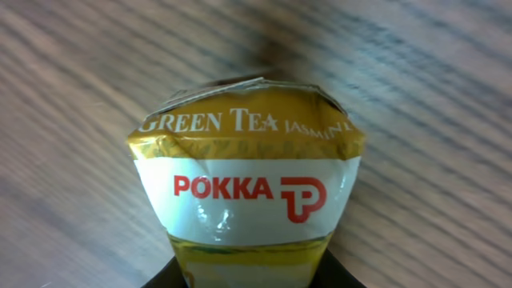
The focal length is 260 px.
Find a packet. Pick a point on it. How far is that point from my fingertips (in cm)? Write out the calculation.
Where the fingertips would meet: pixel (253, 238), depth ≈ 9.5 cm
Packet: pixel (246, 148), depth ≈ 5.8 cm
Forward = object depth - fingertip depth = 5.8 - 9.5 = -3.7 cm
Right of the fingertips ≈ -0.1 cm
Down from the fingertips ≈ -3.4 cm
Distance = √(forward² + right² + down²) = √((-3.7)² + (-0.1)² + (-3.4)²) = 5.0 cm
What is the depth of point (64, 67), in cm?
10.9
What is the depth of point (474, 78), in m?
0.092
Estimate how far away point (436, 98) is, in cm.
9.5
